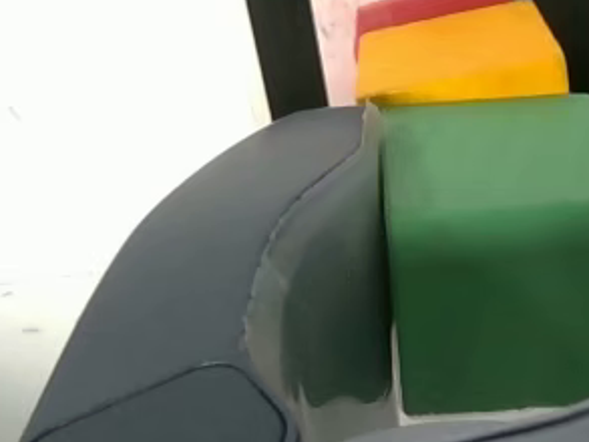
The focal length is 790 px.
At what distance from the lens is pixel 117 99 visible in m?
0.23

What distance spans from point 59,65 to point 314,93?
0.243 ft

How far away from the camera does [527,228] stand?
110 millimetres

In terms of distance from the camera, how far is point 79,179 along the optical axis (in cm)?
25.1

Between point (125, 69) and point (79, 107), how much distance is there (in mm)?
20

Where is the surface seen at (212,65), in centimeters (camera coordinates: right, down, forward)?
(-2.3, -4.5, 22.6)

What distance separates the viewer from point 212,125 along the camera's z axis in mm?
236

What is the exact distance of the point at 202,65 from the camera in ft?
0.74

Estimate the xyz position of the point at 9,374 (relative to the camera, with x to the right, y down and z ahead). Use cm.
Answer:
(-10.2, 5.5, 29.6)

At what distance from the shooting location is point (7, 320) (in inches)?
11.14

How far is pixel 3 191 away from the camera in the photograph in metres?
0.26

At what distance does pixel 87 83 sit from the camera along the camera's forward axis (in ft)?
0.77
